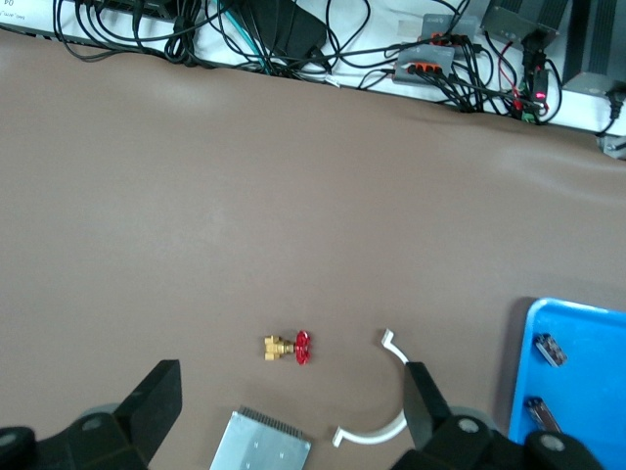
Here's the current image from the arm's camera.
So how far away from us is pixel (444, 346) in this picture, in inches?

24.8 in

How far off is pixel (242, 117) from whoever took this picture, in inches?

26.0 in

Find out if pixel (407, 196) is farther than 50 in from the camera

no

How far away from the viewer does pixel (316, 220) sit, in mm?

646 mm

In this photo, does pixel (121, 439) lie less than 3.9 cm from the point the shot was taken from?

no

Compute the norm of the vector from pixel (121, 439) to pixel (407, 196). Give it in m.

0.607 m

